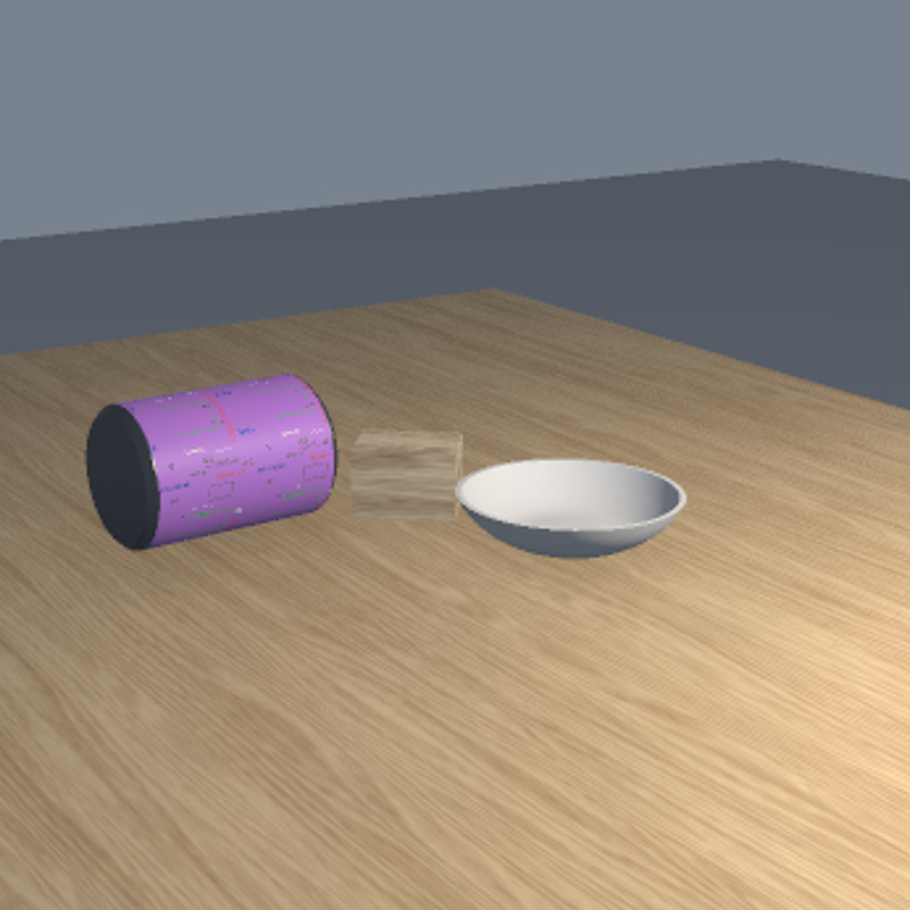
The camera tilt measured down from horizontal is 17°.
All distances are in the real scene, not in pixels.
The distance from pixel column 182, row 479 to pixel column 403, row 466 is 5.0 inches.
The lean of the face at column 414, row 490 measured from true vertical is 0°.
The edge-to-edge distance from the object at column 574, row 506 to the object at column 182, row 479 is 2.4 inches.
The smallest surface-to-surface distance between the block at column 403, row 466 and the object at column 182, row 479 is 0.5 inches.
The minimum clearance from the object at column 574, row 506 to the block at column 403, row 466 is 0.2 inches.
